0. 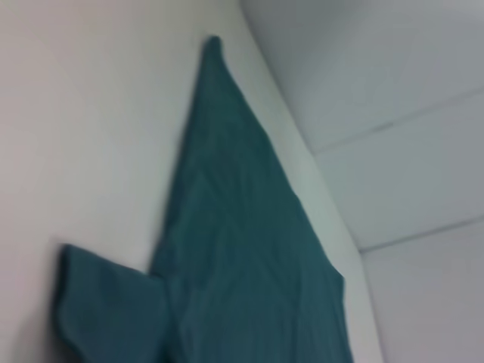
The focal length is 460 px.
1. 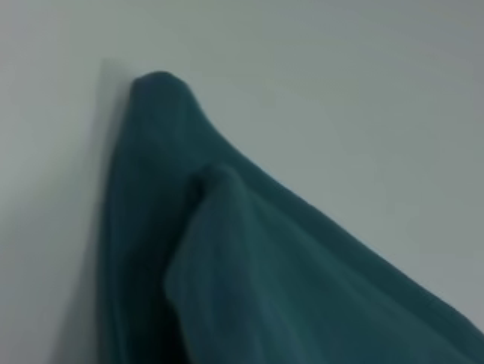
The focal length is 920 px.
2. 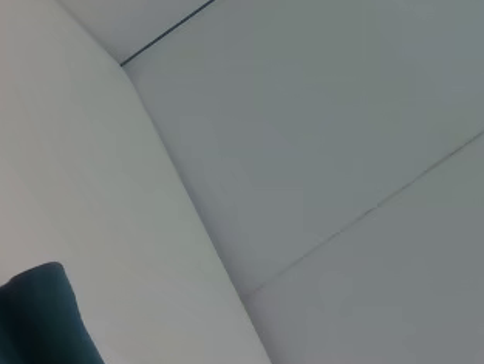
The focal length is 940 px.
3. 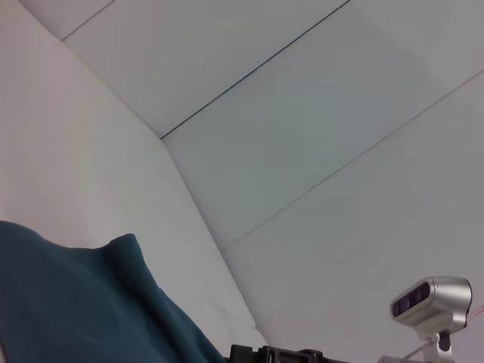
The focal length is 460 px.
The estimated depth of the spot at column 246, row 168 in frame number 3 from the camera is 1115 mm.
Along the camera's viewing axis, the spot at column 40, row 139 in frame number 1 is 266 mm out.
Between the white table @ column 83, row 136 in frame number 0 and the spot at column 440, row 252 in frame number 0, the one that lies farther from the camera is the spot at column 440, row 252 in frame number 0.
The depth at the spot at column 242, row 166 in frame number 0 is 572 mm.
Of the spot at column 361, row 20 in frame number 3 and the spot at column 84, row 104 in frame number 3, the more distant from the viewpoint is the spot at column 361, row 20 in frame number 3.
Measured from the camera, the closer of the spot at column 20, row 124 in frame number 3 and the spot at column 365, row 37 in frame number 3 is the spot at column 20, row 124 in frame number 3.
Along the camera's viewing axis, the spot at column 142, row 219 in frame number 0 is 321 mm out.
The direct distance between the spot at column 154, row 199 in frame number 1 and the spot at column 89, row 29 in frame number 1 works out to 70 mm.
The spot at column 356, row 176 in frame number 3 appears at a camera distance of 994 mm.
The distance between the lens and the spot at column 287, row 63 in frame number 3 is 1183 mm.
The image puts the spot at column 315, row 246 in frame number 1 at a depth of 348 mm.
